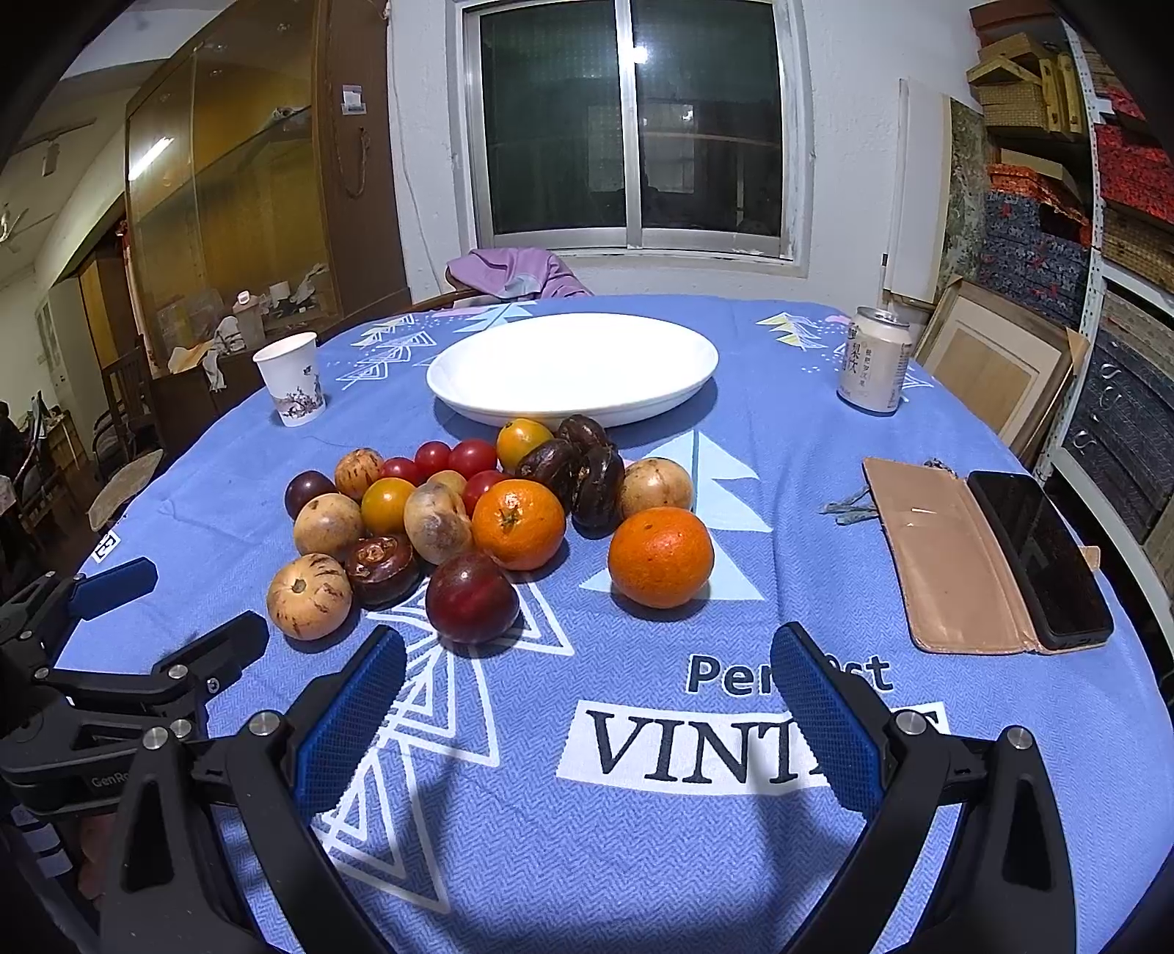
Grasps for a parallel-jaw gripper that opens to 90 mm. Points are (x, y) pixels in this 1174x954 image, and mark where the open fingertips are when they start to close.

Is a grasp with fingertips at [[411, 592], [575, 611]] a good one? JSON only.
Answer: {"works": true}

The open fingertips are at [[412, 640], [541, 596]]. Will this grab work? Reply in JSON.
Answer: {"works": true}

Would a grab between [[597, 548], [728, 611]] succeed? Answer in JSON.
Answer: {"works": true}

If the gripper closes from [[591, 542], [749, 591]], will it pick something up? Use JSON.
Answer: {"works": true}

